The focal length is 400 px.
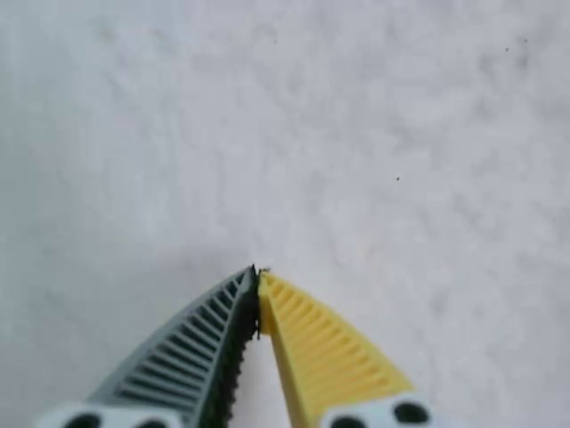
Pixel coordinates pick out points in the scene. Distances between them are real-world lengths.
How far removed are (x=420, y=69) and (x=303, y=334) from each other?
0.103m

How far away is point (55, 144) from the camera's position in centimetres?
15.3

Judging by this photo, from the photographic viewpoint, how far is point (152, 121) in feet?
0.496

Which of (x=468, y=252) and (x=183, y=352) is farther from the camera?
(x=468, y=252)

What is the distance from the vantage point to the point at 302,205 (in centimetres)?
14.3

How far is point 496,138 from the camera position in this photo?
0.139m

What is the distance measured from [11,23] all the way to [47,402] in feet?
0.486

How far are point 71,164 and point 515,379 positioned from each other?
0.171m

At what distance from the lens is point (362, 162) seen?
143 mm

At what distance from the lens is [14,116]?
157mm

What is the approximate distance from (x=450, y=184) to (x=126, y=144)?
0.118 m

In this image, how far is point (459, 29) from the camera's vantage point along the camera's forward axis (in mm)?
147

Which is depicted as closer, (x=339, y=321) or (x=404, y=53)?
(x=339, y=321)

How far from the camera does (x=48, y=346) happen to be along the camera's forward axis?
142 mm

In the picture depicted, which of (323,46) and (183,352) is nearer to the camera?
(183,352)

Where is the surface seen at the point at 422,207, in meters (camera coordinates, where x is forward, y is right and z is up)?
(0.139, 0.047, 0.003)

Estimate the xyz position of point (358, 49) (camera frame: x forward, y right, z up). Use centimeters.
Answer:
(14.8, 2.6, 6.1)

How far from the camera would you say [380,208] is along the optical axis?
0.140 meters

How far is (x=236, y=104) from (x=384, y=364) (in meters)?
0.103

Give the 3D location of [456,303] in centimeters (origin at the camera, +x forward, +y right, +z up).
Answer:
(13.4, 5.7, -2.9)

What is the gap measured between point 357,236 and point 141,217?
0.078 meters
